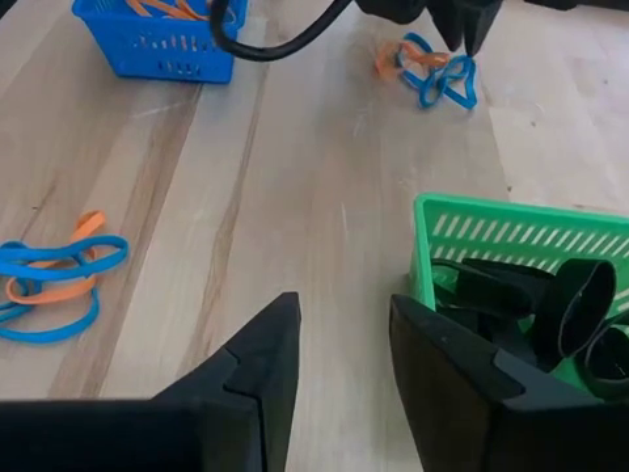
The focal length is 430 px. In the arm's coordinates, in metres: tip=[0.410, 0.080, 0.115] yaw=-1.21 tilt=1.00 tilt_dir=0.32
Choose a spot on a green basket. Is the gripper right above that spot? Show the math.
Green basket: pixel (540, 224)
Spot straight below the gripper: (313, 422)
Offset right in the image ≈ 0.119 m
Offset up in the image ≈ 0.090 m
Image right, in the arm's axes = (cos(yaw), sin(yaw)) = (cos(-1.21), sin(-1.21)) = (0.353, -0.936)
Image up, in the arm's axes = (-sin(yaw), cos(yaw)) = (0.936, 0.353)
Move = offset right × image right + offset up × image up = 0.119 × (0.353, -0.936) + 0.090 × (0.936, 0.353) = (0.126, -0.080) m
Goal = tip + move = (0.410, 0.080) + (0.126, -0.080) = (0.536, 0.000) m
Distance to move = √(0.126² + (-0.080)²) = 0.149 m
Lined up (within 0.02 m)? 0.149 ≥ 0.02, so no
